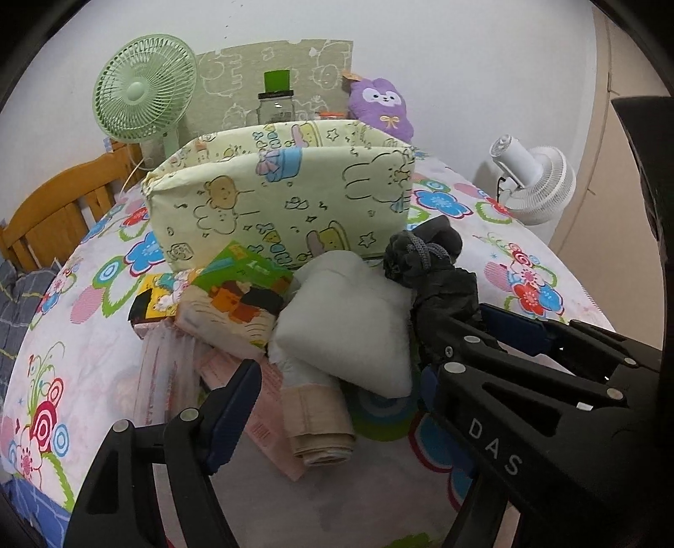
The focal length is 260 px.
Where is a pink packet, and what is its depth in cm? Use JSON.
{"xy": [216, 368], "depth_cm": 13.6}
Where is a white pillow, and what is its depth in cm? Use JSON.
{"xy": [345, 322], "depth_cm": 12.7}
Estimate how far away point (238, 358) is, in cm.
13.7
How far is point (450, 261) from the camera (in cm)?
15.9
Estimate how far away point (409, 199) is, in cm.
18.5
